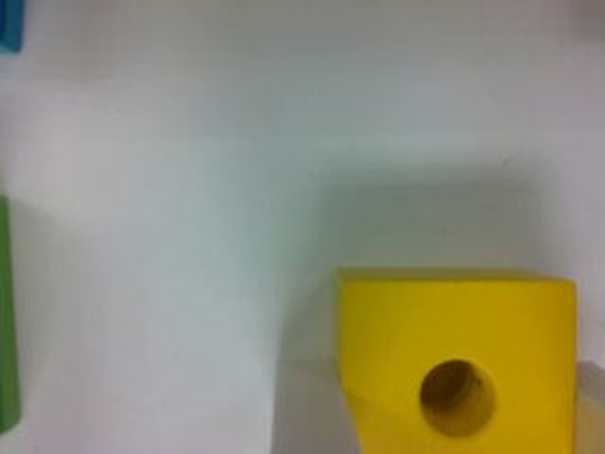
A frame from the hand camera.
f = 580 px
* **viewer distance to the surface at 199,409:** 15cm
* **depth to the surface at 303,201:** 15cm
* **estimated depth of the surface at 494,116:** 15cm
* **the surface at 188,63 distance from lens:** 15cm
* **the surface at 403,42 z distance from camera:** 15cm
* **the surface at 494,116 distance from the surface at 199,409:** 11cm
